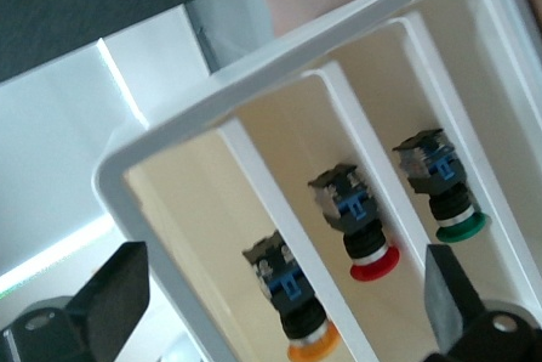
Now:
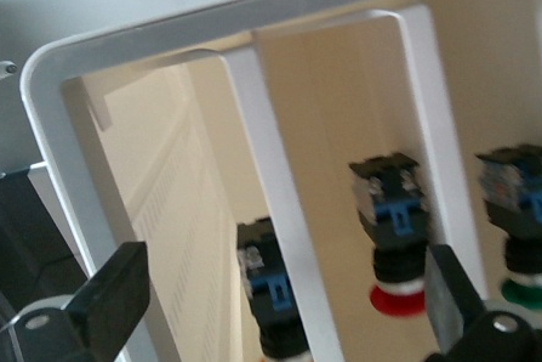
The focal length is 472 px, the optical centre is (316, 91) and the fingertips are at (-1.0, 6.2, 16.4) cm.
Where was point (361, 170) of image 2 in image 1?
[319, 183]
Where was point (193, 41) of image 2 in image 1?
[199, 124]
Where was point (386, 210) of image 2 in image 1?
[345, 205]
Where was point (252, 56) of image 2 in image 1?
[237, 122]
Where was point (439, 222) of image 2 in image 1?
[383, 199]
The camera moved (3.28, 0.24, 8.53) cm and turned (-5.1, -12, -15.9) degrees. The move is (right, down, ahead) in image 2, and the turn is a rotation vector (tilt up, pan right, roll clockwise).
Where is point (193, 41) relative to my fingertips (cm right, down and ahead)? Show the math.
In image 1: (199, 124)
Lens distortion: small
Without the rotation = (199, 124) rotated by (5.1, 12, 15.9) degrees = (300, 63)
Disparity in x = 300 - 193 = 107 px
Pixels from centre = 300 - 316 = -16 px
Depth = (focal length · move right - pixels from centre · move ahead) / disparity = (472 · 3.28 - (-16) · 8.53) / 107 = (1548.16 - (-136.48)) / 107 = 1684.64 / 107 = 15.7 cm
Right of the camera = (x - centre x) · depth / focal length = (193 - 316) · 15.7 / 472 = -4.1 cm
Down from the camera = (y - centre y) · depth / focal length = (41 - 91) · 15.7 / 472 = -1.7 cm
Offset = (right, down, depth) - fingertips = (-4.1, -1.7, 15.7) - (-1.0, 6.2, 16.4) = (-3.1, -7.9, -0.7) cm
Between the fingers? no
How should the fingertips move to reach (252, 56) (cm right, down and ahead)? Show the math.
In image 1: (237, 122)
Lens distortion: small
Without the rotation = (237, 122) rotated by (5.1, 12, 15.9) degrees = (336, 71)
Disparity in x = 336 - 252 = 84 px
Pixels from centre = 336 - 316 = 20 px
Depth = (focal length · move right - pixels from centre · move ahead) / disparity = (472 · 3.28 - 20 · 8.53) / 84 = (1548.16 - 170.6) / 84 = 1377.56 / 84 = 16.4 cm
Right of the camera = (x - centre x) · depth / focal length = (252 - 316) · 16.4 / 472 = -2.2 cm
Down from the camera = (y - centre y) · depth / focal length = (56 - 91) · 16.4 / 472 = -1.2 cm
Offset = (right, down, depth) - fingertips = (-2.2, -1.2, 16.4) - (-1.0, 6.2, 16.4) = (-1.2, -7.4, 0.0) cm
Between the fingers? no
